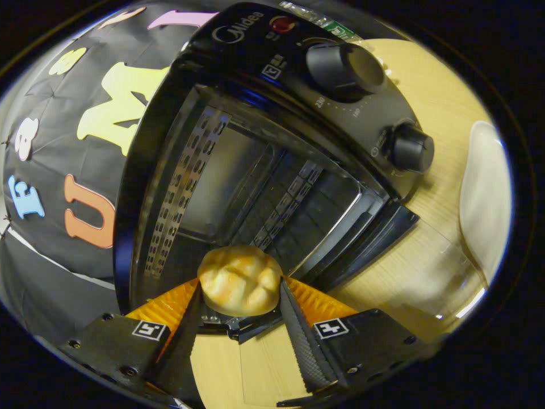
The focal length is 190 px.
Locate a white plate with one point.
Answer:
(484, 193)

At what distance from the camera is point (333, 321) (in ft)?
0.220

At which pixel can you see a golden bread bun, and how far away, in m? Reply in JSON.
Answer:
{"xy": [237, 278], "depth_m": 0.116}

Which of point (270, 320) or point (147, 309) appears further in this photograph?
point (270, 320)

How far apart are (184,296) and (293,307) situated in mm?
70

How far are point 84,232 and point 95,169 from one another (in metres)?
0.344

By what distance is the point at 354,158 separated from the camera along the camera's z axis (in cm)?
11.1

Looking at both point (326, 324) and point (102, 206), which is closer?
point (326, 324)

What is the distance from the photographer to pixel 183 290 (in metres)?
0.102

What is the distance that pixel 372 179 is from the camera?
0.129 meters

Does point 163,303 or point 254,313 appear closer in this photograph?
point 163,303

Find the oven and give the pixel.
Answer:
(243,57)

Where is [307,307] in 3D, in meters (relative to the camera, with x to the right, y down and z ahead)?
(0.025, 0.068, 0.091)

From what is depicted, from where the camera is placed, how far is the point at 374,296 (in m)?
0.141

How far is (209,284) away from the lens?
113 millimetres

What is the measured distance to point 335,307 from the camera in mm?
87

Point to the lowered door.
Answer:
(265, 363)

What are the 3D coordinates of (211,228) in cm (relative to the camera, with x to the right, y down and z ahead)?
(-16.0, 7.1, 45.5)

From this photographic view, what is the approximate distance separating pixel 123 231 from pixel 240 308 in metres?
0.101

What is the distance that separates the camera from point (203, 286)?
11.5 centimetres

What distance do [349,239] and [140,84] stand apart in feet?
2.164
